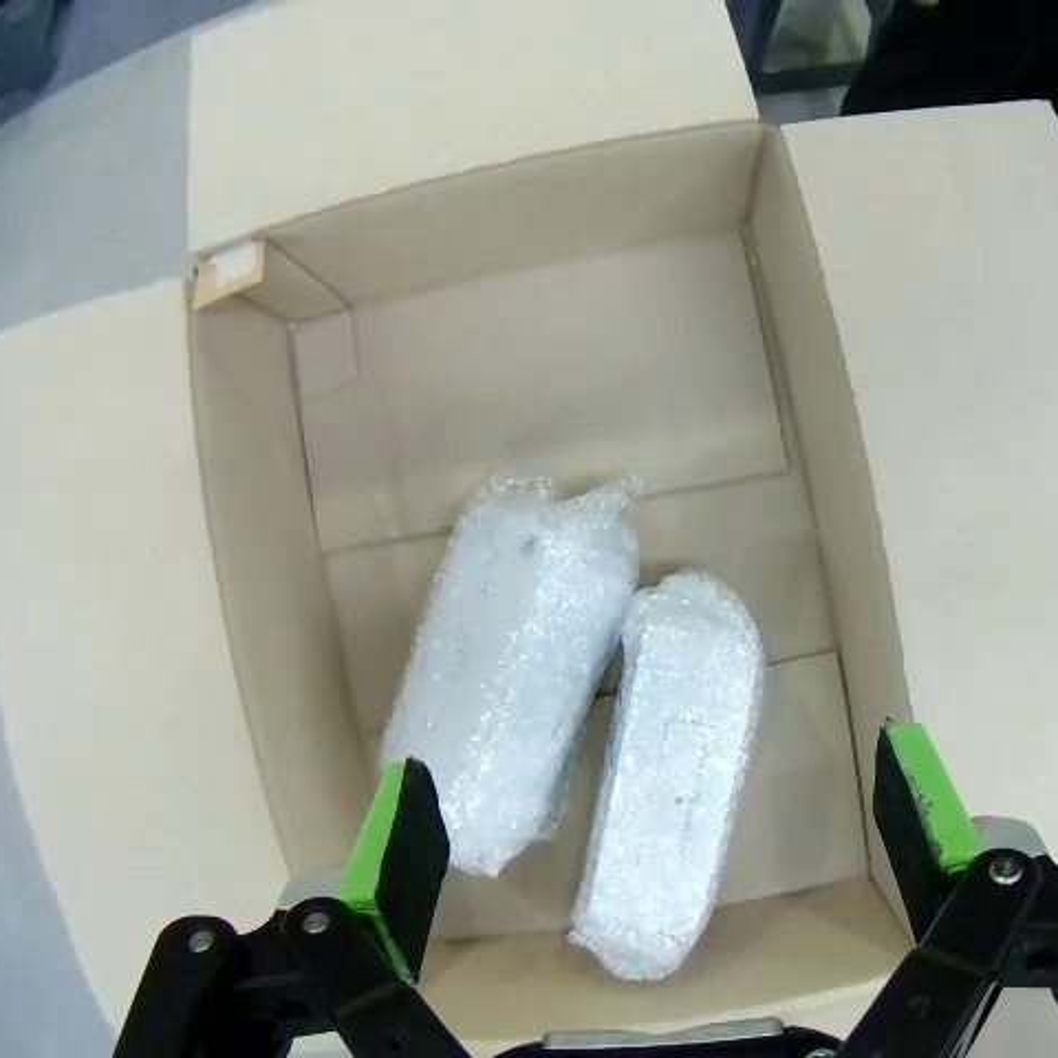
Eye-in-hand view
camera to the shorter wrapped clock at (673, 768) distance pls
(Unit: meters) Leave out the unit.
0.304
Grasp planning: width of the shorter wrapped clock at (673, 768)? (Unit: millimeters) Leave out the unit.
55
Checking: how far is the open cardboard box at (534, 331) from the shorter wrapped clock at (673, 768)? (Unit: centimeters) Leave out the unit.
21.7
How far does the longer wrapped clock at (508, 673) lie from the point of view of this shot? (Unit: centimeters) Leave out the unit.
30.6
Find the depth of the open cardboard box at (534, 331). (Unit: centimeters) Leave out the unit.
38.3
